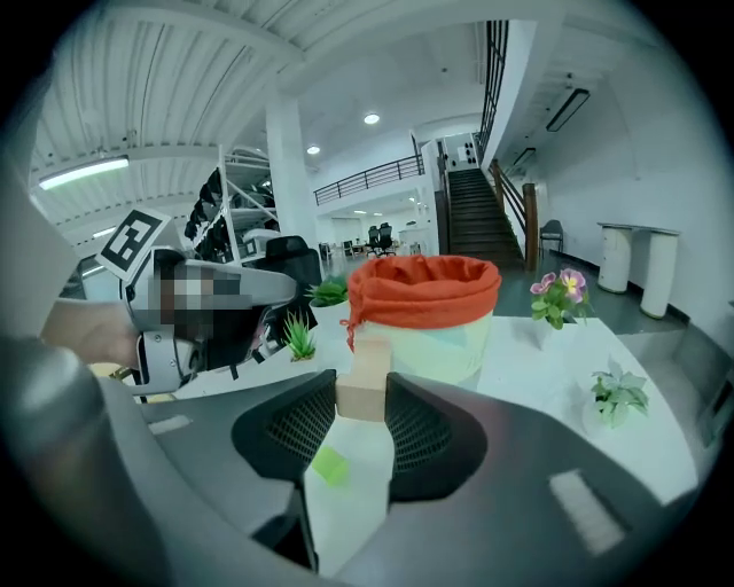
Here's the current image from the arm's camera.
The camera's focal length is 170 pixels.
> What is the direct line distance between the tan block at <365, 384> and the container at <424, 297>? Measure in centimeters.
7.6 centimetres
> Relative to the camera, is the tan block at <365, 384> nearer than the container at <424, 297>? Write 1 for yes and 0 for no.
1
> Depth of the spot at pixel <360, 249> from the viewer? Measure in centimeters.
527.4 centimetres
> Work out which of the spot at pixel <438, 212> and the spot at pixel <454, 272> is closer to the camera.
The spot at pixel <454, 272>
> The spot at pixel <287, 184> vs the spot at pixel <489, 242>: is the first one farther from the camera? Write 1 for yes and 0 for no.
0
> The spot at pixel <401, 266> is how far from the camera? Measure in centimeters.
28.2 centimetres
